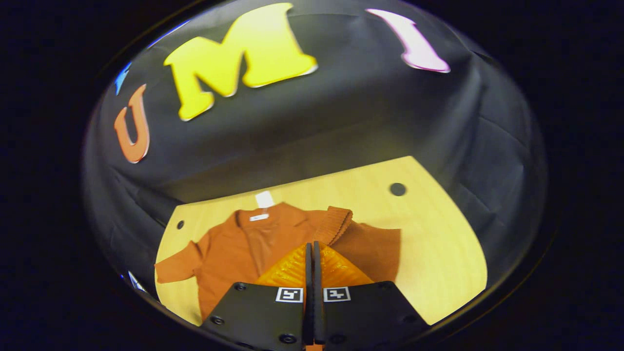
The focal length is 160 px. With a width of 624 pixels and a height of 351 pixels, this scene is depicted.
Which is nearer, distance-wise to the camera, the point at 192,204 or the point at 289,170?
the point at 289,170

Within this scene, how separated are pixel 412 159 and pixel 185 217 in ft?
3.293

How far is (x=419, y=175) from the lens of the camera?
1.454ft

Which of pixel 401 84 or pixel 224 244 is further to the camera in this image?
pixel 224 244

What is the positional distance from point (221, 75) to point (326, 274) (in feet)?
1.368

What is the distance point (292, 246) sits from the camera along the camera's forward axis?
0.334m

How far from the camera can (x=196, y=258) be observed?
33.5cm

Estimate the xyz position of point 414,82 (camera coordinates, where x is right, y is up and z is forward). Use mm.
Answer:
(283, 306, 289)

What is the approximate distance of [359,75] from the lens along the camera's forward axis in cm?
27.7

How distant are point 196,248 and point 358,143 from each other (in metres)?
0.653

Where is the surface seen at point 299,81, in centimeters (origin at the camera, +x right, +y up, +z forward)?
(-2.9, 23.8, 27.5)

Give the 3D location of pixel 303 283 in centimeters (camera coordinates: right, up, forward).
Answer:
(-0.6, -7.0, 7.4)

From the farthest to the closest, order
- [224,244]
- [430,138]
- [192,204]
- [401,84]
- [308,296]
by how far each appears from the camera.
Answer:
1. [192,204]
2. [430,138]
3. [224,244]
4. [401,84]
5. [308,296]

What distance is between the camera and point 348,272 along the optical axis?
85 millimetres

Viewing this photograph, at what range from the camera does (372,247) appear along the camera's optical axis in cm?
29.2

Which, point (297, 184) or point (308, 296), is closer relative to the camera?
point (308, 296)

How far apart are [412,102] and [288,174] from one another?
468mm

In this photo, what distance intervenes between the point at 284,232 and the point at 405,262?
0.994ft

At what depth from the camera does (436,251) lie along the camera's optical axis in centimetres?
24.0

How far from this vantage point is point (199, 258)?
338 mm

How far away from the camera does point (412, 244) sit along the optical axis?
27.8cm

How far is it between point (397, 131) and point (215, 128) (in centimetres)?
51.7

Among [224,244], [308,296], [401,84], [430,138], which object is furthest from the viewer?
[430,138]
